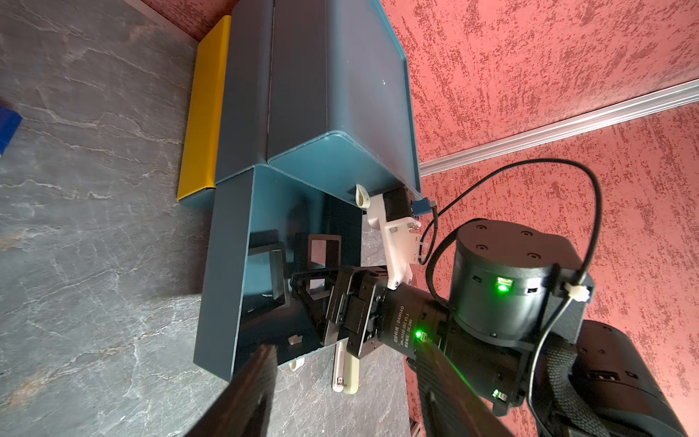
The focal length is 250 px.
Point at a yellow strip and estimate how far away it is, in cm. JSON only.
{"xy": [197, 170], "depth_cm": 25.1}
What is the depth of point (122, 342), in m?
0.221
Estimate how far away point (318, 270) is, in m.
0.233
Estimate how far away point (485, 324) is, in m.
0.153
